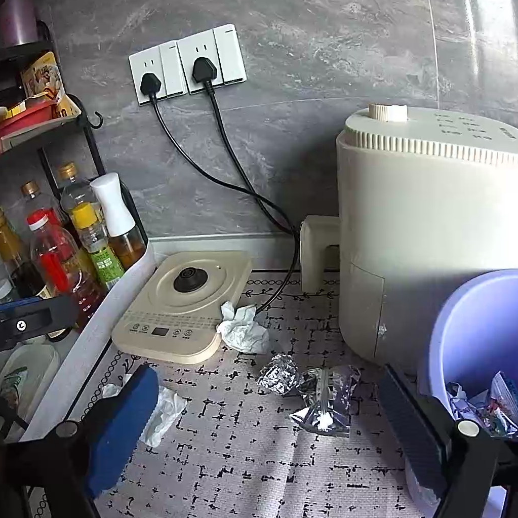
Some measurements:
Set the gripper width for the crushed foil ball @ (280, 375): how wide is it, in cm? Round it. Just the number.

4

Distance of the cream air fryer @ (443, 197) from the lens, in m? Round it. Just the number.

0.19

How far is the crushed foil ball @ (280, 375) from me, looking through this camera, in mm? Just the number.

315

